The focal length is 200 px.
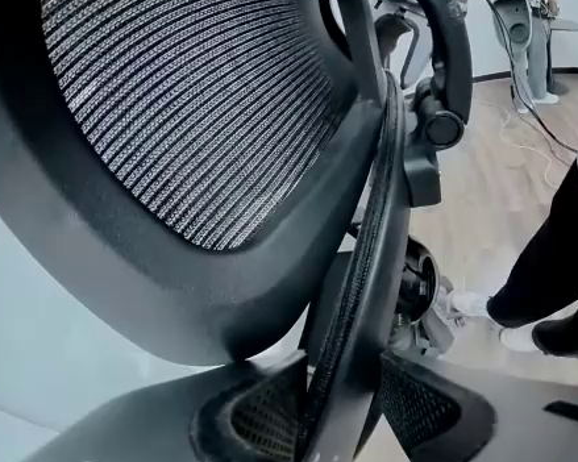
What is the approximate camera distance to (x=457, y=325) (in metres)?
0.604

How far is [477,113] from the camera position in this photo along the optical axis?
108.5 cm

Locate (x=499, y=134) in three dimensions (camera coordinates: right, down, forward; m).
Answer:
(1.452, -0.784, 0.874)

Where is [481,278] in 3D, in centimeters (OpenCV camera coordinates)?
(87.2, 20.4, 62.2)

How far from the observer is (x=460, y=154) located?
1.021 metres

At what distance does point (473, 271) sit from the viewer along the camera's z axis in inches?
25.99

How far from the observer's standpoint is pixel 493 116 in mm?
970

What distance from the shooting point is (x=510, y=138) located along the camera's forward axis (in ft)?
2.635

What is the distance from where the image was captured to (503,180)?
736mm

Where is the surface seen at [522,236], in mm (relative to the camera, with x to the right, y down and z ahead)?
(1121, -13, 556)

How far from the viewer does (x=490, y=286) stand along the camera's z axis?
57.7 cm

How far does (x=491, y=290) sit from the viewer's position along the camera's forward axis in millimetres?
566
